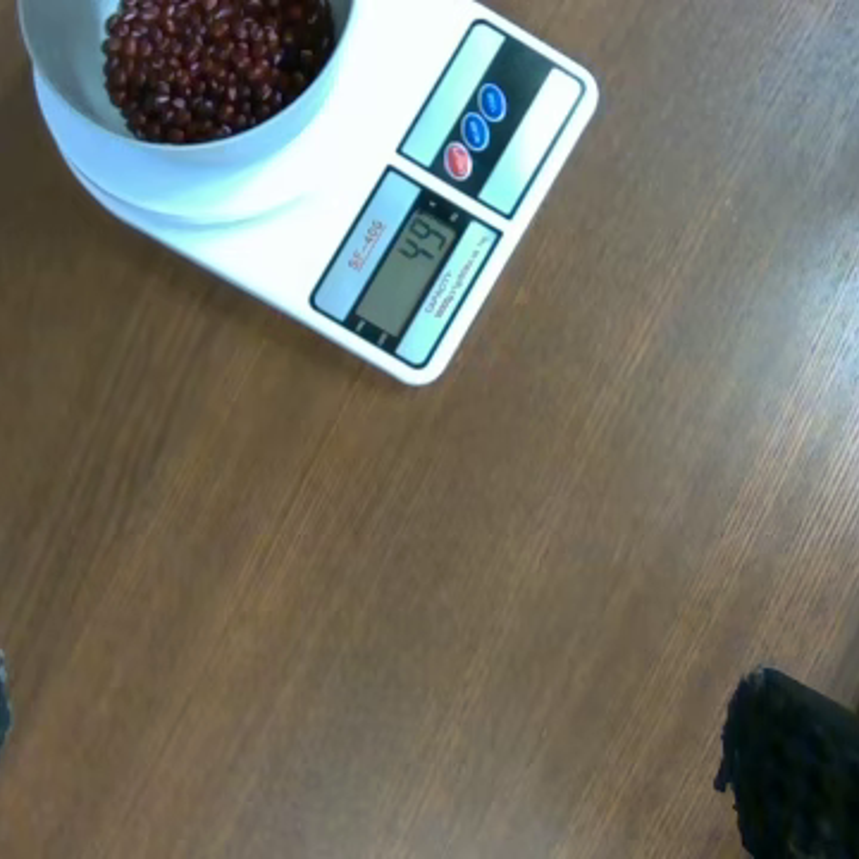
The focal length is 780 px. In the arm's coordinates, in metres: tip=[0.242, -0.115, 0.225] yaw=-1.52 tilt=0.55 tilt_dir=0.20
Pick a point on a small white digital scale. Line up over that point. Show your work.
Small white digital scale: at (363, 227)
Where the gripper would land: (423, 561)
Error right in the image ≈ -0.025 m
Error up in the image ≈ 0.137 m
Image right, in the arm's axes = (cos(yaw), sin(yaw)) = (cos(-1.52), sin(-1.52)) = (0.051, -0.999)
Image up, in the arm's axes = (-sin(yaw), cos(yaw)) = (0.999, 0.051)
Move = error right · image right + error up · image up = -0.025 · (0.051, -0.999) + 0.137 · (0.999, 0.051) = (0.136, 0.032) m
Target = tip + move = (0.242, -0.115) + (0.136, 0.032) = (0.378, -0.083) m
Distance to move = √(0.136² + 0.032²) = 0.140 m
Lined up already (within 0.02 m)? 0.140 ≥ 0.02, so no
